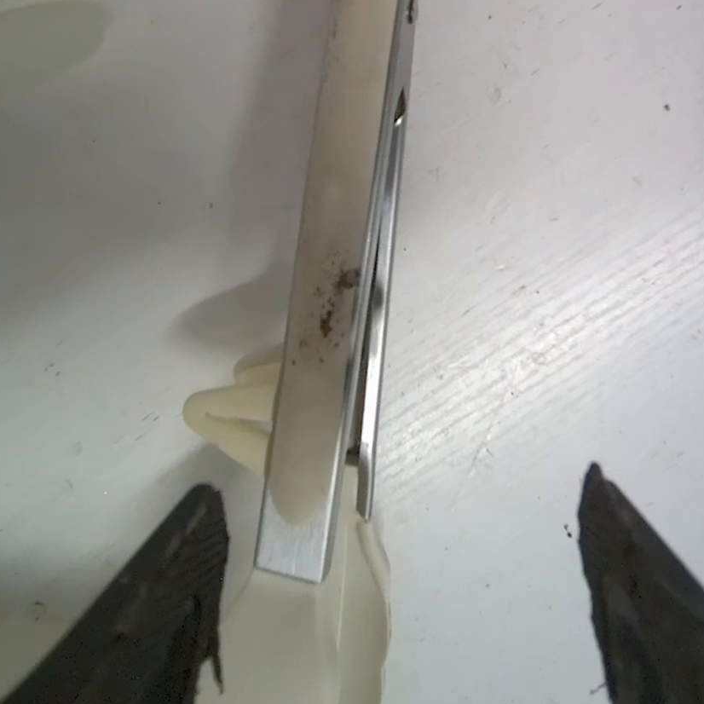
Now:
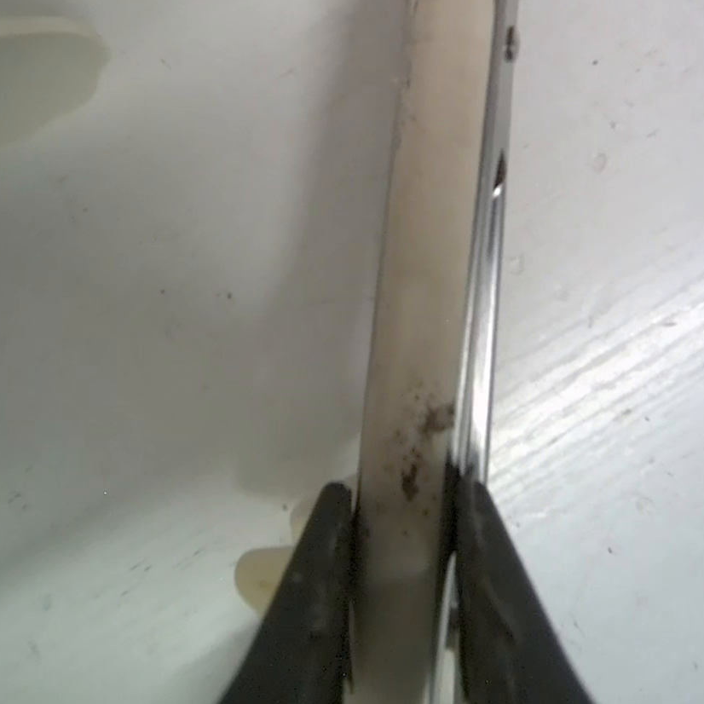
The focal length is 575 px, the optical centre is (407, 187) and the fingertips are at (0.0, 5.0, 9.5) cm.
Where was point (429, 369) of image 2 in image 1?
[344, 243]
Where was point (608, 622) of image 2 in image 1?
[512, 447]
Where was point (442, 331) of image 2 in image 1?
[354, 215]
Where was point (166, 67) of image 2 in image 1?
[153, 25]
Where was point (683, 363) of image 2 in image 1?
[564, 249]
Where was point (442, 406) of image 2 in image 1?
[352, 269]
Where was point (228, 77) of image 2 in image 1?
[202, 32]
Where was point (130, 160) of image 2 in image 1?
[128, 98]
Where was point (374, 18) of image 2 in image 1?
out of view
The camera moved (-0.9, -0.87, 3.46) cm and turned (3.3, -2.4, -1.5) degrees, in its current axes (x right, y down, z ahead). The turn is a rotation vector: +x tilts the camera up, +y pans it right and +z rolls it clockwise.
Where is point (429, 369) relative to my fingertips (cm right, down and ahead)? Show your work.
Same point in image 1: (344, 243)
Lens distortion: small
Without the rotation = (344, 243) rotated by (-3.3, 2.4, 1.5) degrees = (366, 275)
Parallax in y = 275 - 369 = -94 px
Pixels from centre = 275 - 187 = 88 px
Depth = (focal length · move down - pixels from centre · move ahead) / parallax = (575 · (-0.87) - 88 · 3.46) / (-94) = (-500.25 - 304.48) / (-94) = -804.73 / (-94) = 8.6 cm
Right of the camera ≈ 0.3 cm
Down from the camera ≈ 2.5 cm
Offset = (right, down, depth) - fingertips = (0.3, 2.5, 8.6) - (0.0, 5.0, 9.5) = (0.3, -2.5, -0.9) cm
Between the fingers? no
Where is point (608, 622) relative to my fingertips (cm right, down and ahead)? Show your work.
Same point in image 1: (512, 447)
Lens distortion: small
Without the rotation = (512, 447) rotated by (-3.3, 2.4, 1.5) degrees = (533, 494)
Parallax in y = 494 - 622 = -128 px
Pixels from centre = 494 - 187 = 307 px
Depth = (focal length · move down - pixels from centre · move ahead) / parallax = (575 · (-0.87) - 307 · 3.46) / (-128) = (-500.25 - 1062.22) / (-128) = -1562.47 / (-128) = 12.2 cm
Right of the camera ≈ 4.3 cm
Down from the camera ≈ 8.7 cm
Offset = (right, down, depth) - fingertips = (4.3, 8.7, 12.2) - (0.0, 5.0, 9.5) = (4.3, 3.7, 2.7) cm
Between the fingers? no
